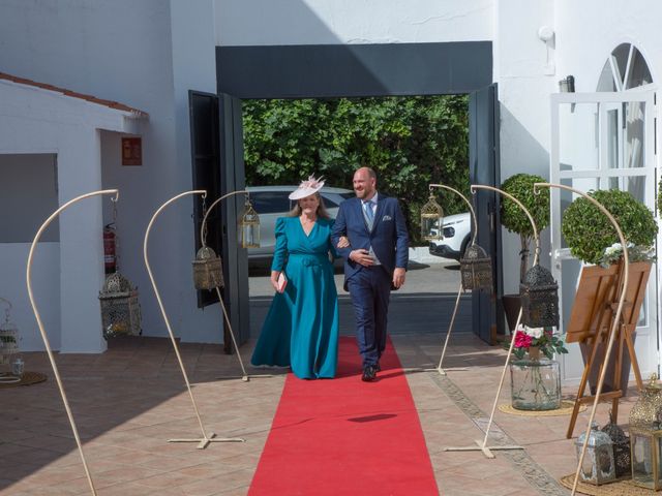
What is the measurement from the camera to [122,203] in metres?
12.8

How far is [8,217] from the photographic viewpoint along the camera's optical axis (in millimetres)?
12914

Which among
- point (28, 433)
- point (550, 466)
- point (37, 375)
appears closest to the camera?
point (550, 466)

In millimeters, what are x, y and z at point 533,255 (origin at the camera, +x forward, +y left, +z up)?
(12242, -2118, -81)

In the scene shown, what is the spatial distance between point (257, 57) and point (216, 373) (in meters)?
3.55

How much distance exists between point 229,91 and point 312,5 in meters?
1.26

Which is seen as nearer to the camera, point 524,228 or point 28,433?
point 28,433

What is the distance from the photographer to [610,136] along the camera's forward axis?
9883mm

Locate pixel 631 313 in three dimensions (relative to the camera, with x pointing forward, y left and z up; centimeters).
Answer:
(733, -188, -41)

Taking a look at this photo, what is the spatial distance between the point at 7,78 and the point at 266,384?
13.8 feet

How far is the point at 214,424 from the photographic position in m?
8.28

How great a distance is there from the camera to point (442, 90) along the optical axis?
1225 centimetres

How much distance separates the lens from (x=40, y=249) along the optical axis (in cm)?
1177

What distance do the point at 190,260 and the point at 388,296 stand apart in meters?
3.15

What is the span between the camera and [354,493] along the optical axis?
6.34m

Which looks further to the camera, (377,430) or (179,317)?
(179,317)

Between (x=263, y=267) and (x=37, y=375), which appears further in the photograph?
(x=263, y=267)

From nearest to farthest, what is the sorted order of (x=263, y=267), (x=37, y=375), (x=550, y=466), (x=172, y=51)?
(x=550, y=466), (x=37, y=375), (x=172, y=51), (x=263, y=267)

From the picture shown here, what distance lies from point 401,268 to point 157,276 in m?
3.95

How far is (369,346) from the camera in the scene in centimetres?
981

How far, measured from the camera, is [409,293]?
55.2ft

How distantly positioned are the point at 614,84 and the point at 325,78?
330 centimetres

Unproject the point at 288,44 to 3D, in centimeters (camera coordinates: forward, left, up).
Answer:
(1220, 45, 212)
